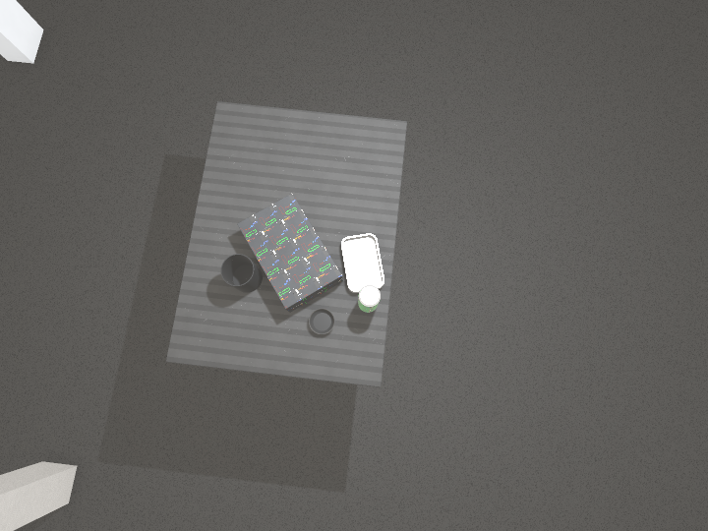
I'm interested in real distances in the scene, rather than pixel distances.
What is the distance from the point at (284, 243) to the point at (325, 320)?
Roughly 9 inches
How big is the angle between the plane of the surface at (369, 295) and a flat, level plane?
Roughly 0 deg
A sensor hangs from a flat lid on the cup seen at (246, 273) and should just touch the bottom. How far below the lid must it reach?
Roughly 4 inches
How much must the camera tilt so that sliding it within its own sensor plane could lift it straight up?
Roughly 78 deg
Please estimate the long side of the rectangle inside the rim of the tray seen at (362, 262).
Roughly 6 inches
